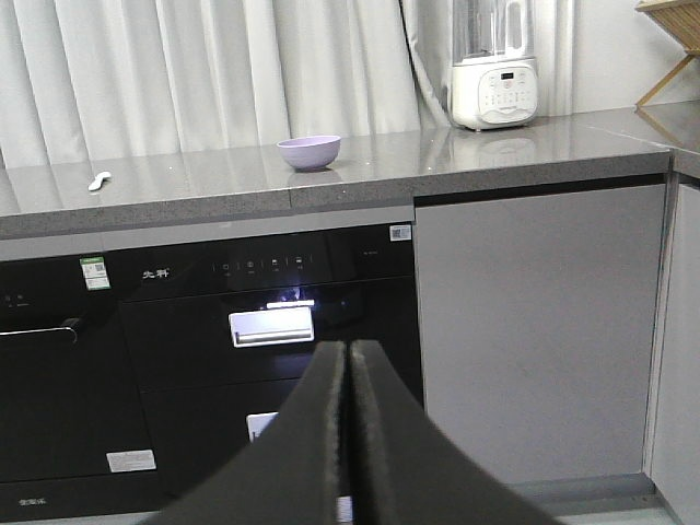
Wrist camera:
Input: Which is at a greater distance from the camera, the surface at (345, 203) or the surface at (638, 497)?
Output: surface at (638, 497)
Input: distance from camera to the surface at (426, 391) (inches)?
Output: 44.8
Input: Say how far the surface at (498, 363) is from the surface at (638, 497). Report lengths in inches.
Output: 20.9
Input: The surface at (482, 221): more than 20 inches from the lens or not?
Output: Yes.
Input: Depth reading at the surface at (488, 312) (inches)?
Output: 42.6
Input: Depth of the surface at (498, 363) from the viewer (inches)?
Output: 45.3
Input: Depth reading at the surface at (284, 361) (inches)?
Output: 44.2
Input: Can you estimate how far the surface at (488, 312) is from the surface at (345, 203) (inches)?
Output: 14.2
